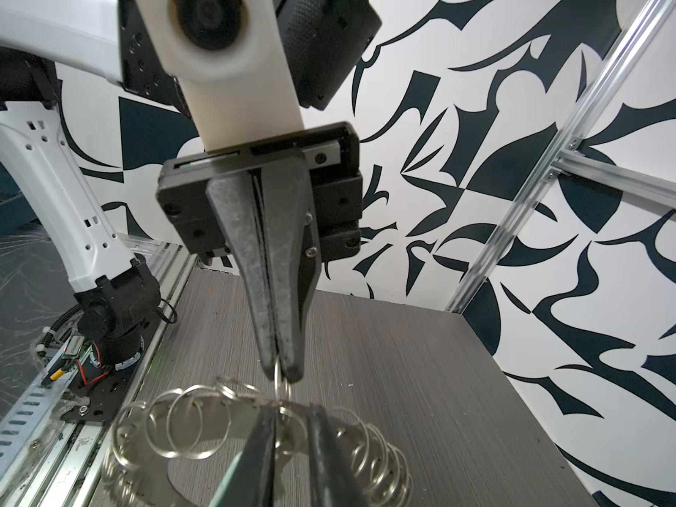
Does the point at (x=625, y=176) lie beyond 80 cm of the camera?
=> no
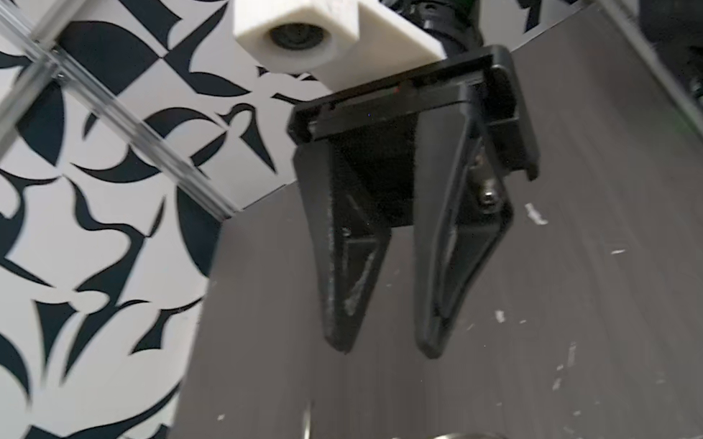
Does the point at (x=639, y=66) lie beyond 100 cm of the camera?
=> no
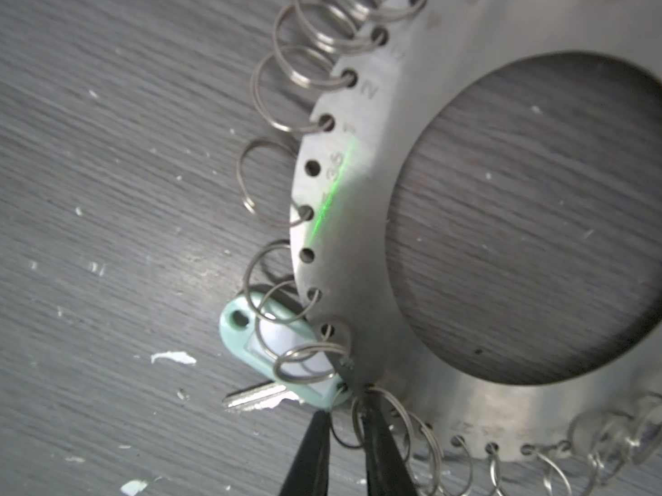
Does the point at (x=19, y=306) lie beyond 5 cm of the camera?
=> yes
